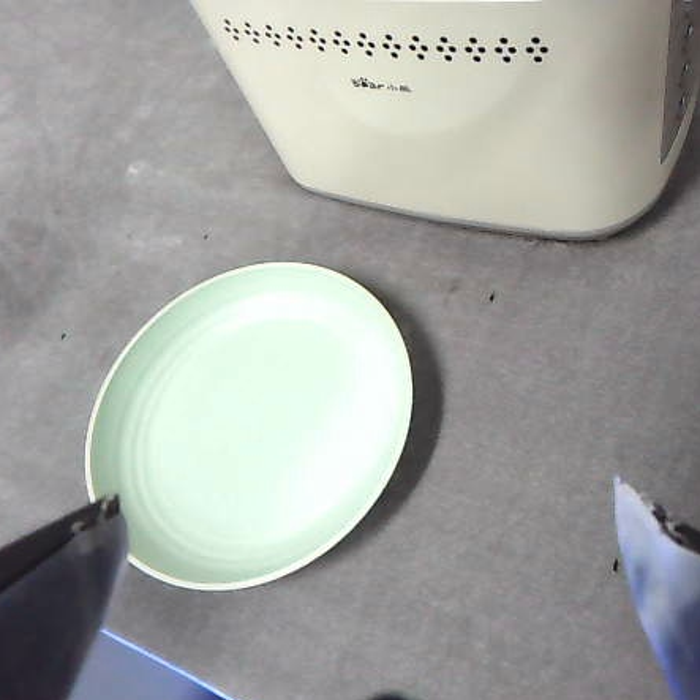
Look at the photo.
- What's the camera depth reading for the toaster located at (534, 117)? A rough figure will do.
- 33 cm
- left or right of the gripper, the toaster?
- Right
- What is the projected distance from the fingertips to the plate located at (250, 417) along the approach direction? A rough figure will do.
- 26 cm
- From the wrist camera, does the plate show up left or right of the gripper?
- Left
- Determine the vertical component, in the gripper camera image, of the toaster's offset from the gripper's pointing line. A rough figure will do.
- Up by 6 cm
